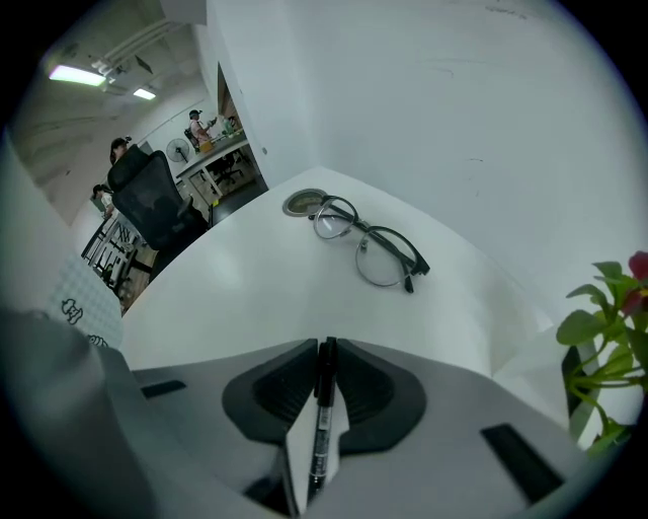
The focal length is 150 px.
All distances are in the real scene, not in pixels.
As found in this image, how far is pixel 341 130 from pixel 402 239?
1.392 ft

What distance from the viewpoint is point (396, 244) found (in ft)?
0.495

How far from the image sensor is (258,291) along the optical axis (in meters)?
0.150

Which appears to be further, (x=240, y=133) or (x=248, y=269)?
(x=240, y=133)

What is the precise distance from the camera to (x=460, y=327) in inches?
3.94

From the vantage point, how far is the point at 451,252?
13.9 cm

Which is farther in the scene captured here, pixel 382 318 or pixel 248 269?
pixel 248 269

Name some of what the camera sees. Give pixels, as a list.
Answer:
- black pen (319,437)

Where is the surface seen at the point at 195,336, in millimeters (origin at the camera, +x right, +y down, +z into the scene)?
(-146, 83, 130)

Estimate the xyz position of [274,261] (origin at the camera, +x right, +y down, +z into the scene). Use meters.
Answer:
(-0.059, -0.001, 0.169)

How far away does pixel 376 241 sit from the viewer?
0.160 m

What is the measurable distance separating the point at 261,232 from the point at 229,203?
92.8 centimetres

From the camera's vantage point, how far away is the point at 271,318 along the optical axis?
0.132m

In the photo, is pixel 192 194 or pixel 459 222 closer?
pixel 459 222

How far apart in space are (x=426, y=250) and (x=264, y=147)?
63.5 cm

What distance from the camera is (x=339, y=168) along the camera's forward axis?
0.491 m

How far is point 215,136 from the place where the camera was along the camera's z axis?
1.386 m

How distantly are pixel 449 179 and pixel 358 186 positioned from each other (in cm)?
17.4
